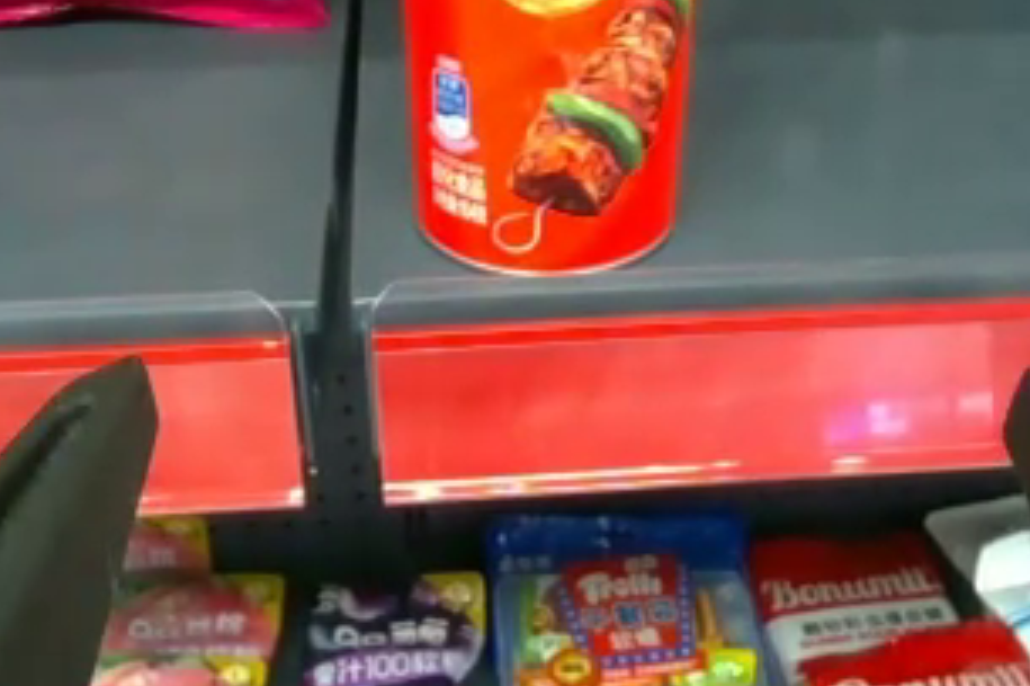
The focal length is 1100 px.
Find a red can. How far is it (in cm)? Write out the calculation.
Pixel: (542, 28)
Edges: (410, 49), (690, 49)
Size in pixels = 690 - 410 = 280 px
Real size: about 6.0 cm
Distance from the camera = focal length * real size / size in pixels = 1100 * 6.0 / 280 = 23.6 cm
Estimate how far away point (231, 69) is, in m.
0.356
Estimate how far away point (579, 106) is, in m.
0.229
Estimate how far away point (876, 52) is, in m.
0.359
